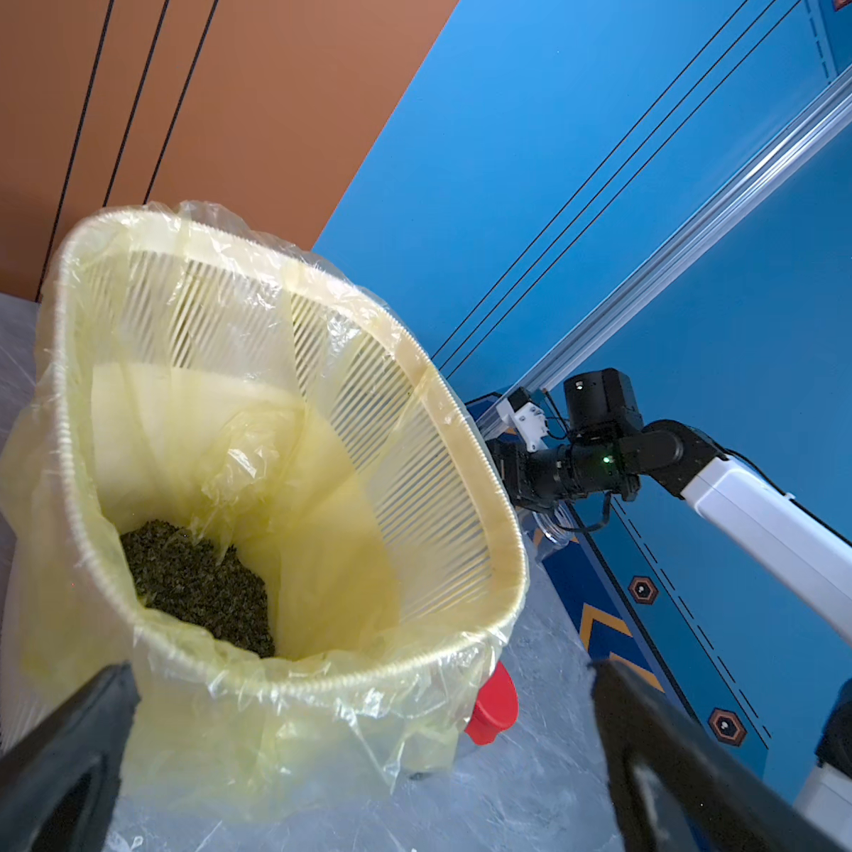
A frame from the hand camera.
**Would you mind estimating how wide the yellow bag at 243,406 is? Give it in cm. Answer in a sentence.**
The real-world width of the yellow bag at 243,406 is close to 22.7 centimetres.

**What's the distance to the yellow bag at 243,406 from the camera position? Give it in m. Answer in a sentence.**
Relative to the camera, the yellow bag at 243,406 sits at a depth of 0.384 metres.

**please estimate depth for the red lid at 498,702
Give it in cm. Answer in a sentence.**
Seen from the camera, the red lid at 498,702 lies at a depth of 41.5 centimetres.

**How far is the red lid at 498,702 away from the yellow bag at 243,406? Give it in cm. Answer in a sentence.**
In the real scene, the red lid at 498,702 and the yellow bag at 243,406 are separated by 32.5 centimetres, point to point.

